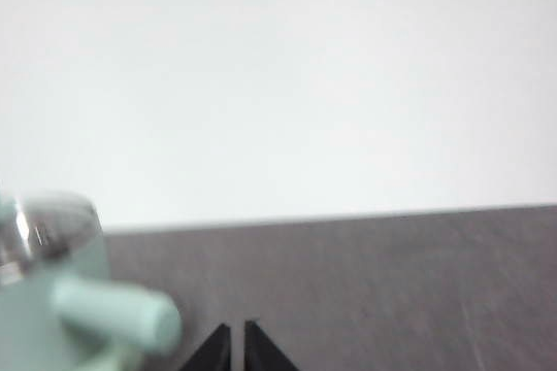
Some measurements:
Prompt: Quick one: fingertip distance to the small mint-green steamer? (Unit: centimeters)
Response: 21.1

